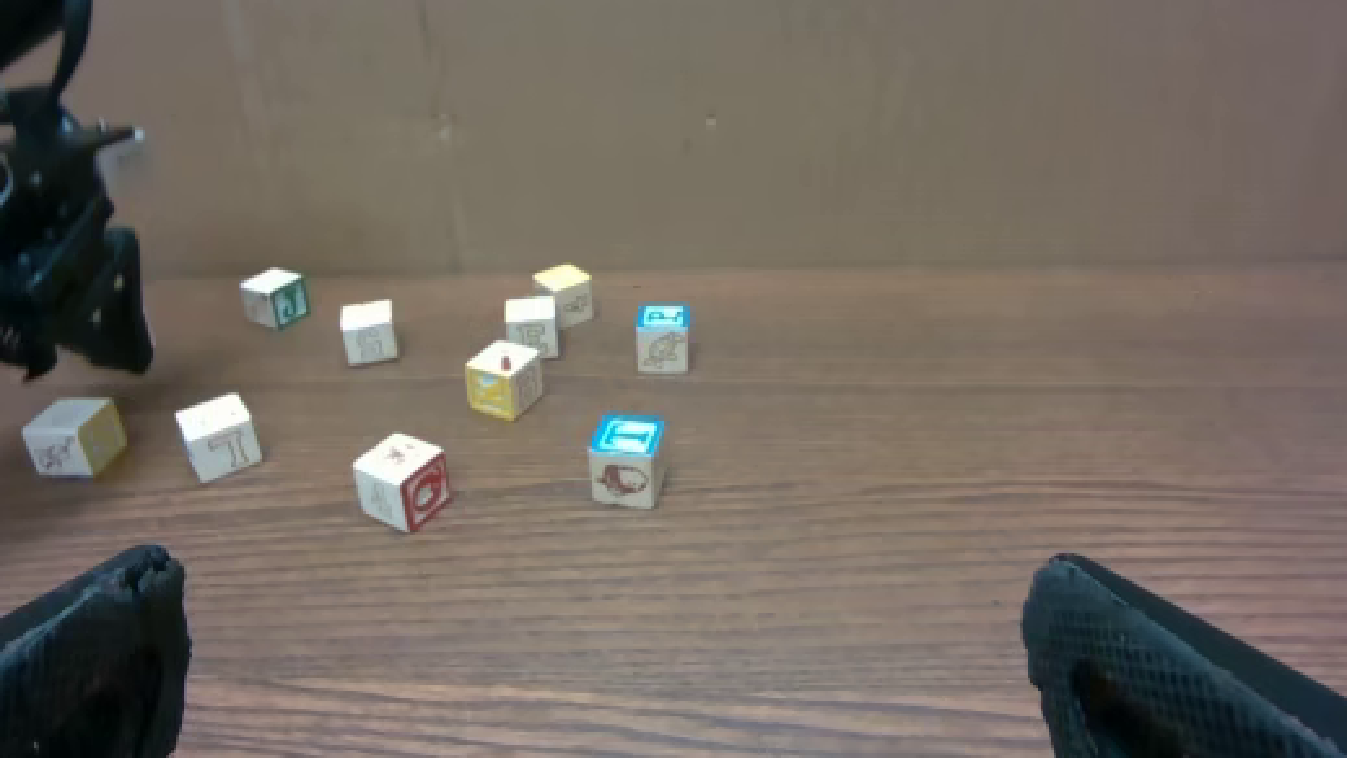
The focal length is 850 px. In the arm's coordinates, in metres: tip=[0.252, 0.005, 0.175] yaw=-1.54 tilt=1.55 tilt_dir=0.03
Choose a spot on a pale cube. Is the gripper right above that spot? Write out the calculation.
Pale cube: at (214, 424)
Spot straight below the gripper: below the picture
Offset right in the picture ≈ -0.216 m
Offset up in the picture ≈ 0.281 m
Picture right, in the arm's axes = (cos(yaw), sin(yaw)) = (cos(-1.54), sin(-1.54)) = (0.031, -1.000)
Picture up, in the arm's axes = (-sin(yaw), cos(yaw)) = (1.000, 0.031)
Move = offset right × picture right + offset up × picture up = -0.216 × (0.031, -1.000) + 0.281 × (1.000, 0.031) = (0.274, 0.225) m
New position = tip + move = (0.252, 0.005) + (0.274, 0.225) = (0.526, 0.230) m
Distance to move = √(0.274² + 0.225²) = 0.355 m
Lined up (within 0.02 m)? 0.355 ≥ 0.02, so no
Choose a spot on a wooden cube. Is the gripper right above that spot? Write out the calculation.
Wooden cube: at (400, 471)
Spot straight below the gripper: below the picture
Offset right in the picture ≈ -0.109 m
Offset up in the picture ≈ 0.234 m
Picture right, in the arm's axes = (cos(yaw), sin(yaw)) = (cos(-1.54), sin(-1.54)) = (0.031, -1.000)
Picture up, in the arm's axes = (-sin(yaw), cos(yaw)) = (1.000, 0.031)
Move = offset right × picture right + offset up × picture up = -0.109 × (0.031, -1.000) + 0.234 × (1.000, 0.031) = (0.231, 0.116) m
New position = tip + move = (0.252, 0.005) + (0.231, 0.116) = (0.483, 0.121) m
Distance to move = √(0.231² + 0.116²) = 0.258 m
Lined up (within 0.02 m)? 0.258 ≥ 0.02, so no
